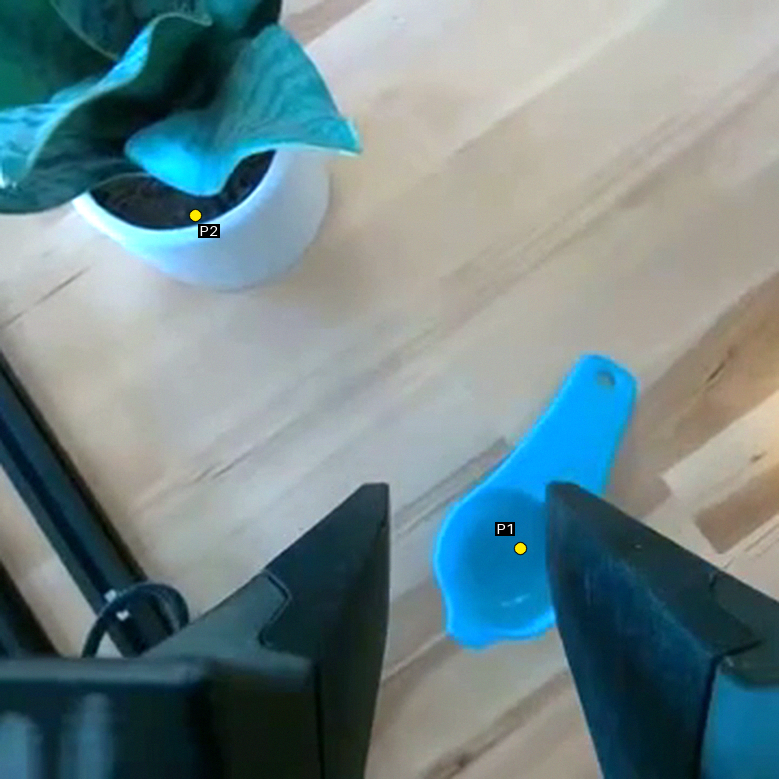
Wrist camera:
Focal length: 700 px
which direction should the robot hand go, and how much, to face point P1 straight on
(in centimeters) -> Before approaching point P1, the arm must first move 3.6 cm right and 10.7 cm down.
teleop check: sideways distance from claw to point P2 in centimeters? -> The sideways correction needed to align the end effector with point P2 is 9.4 cm left.
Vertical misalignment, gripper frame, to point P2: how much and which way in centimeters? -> In the wrist view, the vertical jog that puts the tool tip in line with point P2 is 2.9 cm up.
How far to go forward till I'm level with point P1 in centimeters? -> In the gripper's forward direction, the gap from the tips to point P1 measures 16.2 cm.
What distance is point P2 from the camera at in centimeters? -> The camera is separated from point P2 by 26.9 cm.
